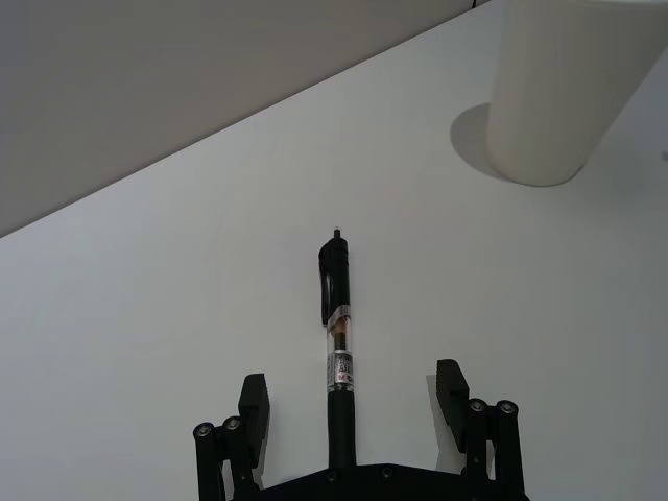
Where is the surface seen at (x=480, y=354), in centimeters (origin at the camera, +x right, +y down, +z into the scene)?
(7.1, 5.3, 20.0)

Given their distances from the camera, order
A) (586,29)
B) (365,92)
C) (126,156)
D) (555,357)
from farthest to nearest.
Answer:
(365,92), (126,156), (555,357), (586,29)

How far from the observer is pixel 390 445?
0.18 m

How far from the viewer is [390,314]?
0.21m

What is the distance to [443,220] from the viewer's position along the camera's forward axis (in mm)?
250

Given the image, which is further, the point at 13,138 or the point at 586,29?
the point at 13,138

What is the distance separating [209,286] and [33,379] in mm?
89

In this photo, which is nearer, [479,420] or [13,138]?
[479,420]

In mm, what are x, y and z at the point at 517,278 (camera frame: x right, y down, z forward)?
(100, 18, 225)

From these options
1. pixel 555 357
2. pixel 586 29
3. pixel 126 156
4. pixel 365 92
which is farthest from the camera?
pixel 365 92

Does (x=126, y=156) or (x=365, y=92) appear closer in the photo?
(x=126, y=156)

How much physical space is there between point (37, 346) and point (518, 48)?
11.10 inches

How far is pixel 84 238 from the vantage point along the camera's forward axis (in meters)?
0.24

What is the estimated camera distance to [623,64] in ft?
0.61

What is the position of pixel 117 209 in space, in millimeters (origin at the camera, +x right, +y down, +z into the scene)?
(-136, -22, 254)

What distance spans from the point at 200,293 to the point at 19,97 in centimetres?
13.8

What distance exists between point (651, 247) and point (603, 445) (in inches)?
4.90

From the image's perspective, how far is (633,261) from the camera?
232mm

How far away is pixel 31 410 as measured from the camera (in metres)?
0.18

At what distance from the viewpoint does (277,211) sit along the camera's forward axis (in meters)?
0.26

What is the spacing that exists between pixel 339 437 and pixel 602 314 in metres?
0.15

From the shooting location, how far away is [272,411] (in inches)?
7.30
